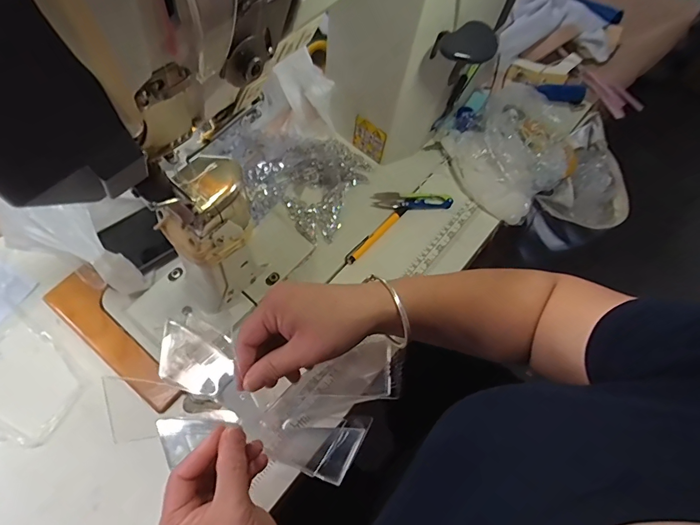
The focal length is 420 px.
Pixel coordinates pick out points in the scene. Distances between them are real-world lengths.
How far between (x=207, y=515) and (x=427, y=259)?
350 mm

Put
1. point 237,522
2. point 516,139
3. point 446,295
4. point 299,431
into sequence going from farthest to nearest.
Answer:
point 516,139 → point 299,431 → point 446,295 → point 237,522

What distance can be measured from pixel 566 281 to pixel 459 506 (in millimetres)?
220

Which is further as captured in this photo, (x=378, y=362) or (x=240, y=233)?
(x=378, y=362)

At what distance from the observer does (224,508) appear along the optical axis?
283mm

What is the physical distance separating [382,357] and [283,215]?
215 mm

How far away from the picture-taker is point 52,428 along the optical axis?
420 mm

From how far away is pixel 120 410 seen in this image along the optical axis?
16.61 inches

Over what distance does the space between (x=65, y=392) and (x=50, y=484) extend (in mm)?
86

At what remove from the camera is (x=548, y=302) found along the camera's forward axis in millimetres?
373

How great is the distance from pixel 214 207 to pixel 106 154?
13.6 cm

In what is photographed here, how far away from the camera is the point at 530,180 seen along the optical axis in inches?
20.14

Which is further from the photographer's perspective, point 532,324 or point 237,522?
point 532,324

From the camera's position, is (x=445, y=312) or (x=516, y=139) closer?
(x=445, y=312)

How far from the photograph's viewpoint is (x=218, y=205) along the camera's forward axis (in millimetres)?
330

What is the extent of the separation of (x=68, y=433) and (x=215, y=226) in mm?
275

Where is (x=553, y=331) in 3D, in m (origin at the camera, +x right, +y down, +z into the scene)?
(0.173, 0.059, 0.356)

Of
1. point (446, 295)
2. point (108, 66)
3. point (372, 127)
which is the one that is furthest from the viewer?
point (372, 127)

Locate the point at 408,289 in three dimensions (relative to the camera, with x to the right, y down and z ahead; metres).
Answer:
(0.049, 0.023, 0.351)

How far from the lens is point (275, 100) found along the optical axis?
574 millimetres

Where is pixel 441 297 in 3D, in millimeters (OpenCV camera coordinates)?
(77, 29, 349)

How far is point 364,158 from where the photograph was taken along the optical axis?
22.52 inches

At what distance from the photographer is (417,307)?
35.0 cm
